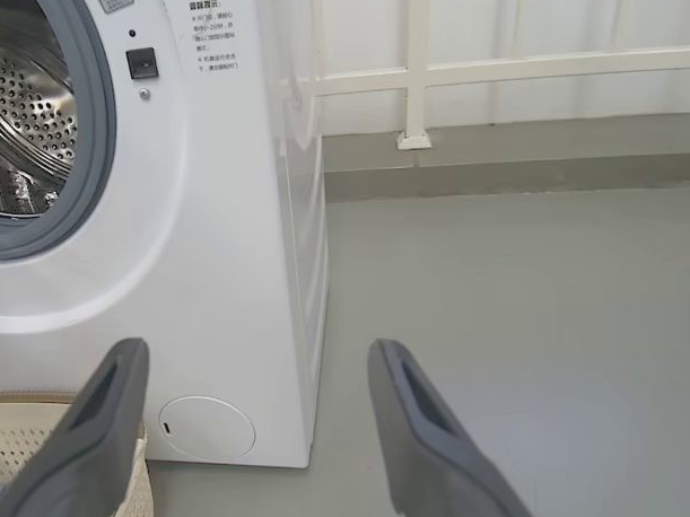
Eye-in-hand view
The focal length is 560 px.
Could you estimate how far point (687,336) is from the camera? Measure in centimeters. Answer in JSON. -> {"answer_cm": 81}
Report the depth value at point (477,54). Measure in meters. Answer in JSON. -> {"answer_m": 1.19}
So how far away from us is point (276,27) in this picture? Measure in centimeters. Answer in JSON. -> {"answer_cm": 40}
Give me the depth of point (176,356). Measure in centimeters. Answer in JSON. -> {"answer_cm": 52}
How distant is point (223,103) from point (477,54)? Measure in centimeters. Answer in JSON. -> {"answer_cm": 92}
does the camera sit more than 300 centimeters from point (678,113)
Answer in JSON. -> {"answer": false}
